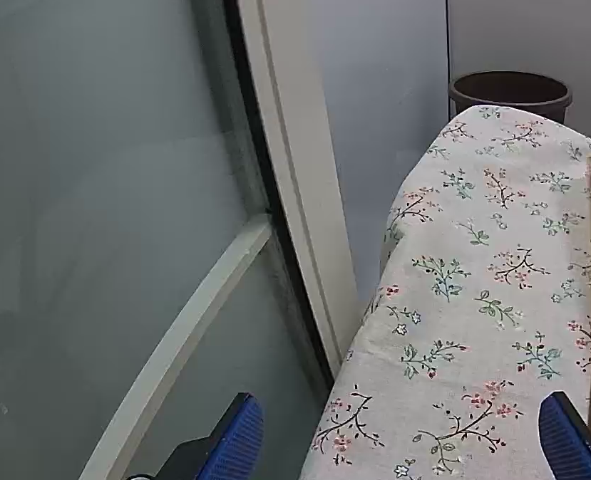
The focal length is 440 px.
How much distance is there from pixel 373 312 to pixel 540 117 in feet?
1.262

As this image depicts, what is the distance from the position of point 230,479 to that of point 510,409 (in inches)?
9.64

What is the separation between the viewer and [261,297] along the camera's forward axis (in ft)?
0.921

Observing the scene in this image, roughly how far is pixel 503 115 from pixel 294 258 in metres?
0.402

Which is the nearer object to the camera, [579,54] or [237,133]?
[237,133]

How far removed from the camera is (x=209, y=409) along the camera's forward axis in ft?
0.788

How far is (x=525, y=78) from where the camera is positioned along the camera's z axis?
847 mm

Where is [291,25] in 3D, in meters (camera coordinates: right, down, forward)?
(-0.008, -0.125, 0.237)

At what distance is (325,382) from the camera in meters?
0.369

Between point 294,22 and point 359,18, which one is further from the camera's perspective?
point 359,18

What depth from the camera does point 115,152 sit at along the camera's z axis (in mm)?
176

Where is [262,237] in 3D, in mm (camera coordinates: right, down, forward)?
(-20, -2, 263)

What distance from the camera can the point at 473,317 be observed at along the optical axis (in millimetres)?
330

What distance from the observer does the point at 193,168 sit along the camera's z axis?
221mm

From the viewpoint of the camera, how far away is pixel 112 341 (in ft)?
0.591

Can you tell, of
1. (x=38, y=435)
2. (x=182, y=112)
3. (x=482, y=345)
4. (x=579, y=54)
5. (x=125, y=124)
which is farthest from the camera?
(x=579, y=54)

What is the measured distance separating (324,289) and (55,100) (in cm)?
23.9

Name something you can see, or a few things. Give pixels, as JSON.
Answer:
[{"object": "glass door", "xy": [11, 142]}]
